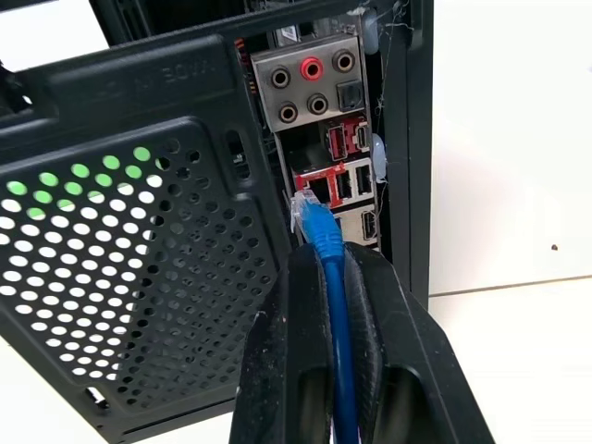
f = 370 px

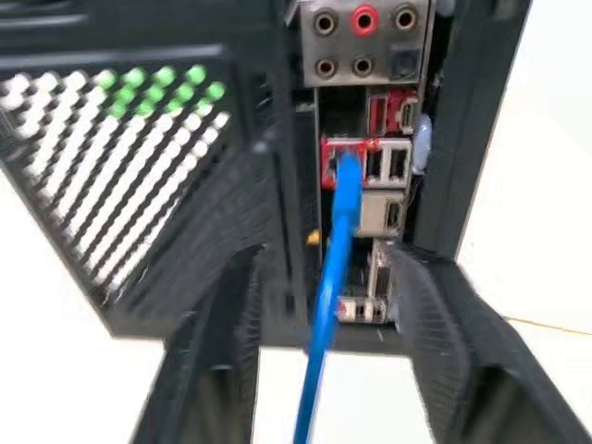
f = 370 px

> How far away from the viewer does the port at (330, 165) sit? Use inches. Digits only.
5.1
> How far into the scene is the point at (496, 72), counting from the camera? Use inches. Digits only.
4.1
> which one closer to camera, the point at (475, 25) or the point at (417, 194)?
point at (475, 25)
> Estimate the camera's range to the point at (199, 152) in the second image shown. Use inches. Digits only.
5.1
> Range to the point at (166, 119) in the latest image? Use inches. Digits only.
4.8
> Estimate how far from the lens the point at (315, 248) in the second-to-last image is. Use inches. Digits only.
3.4
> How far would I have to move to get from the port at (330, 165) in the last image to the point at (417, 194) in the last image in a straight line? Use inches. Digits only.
1.4
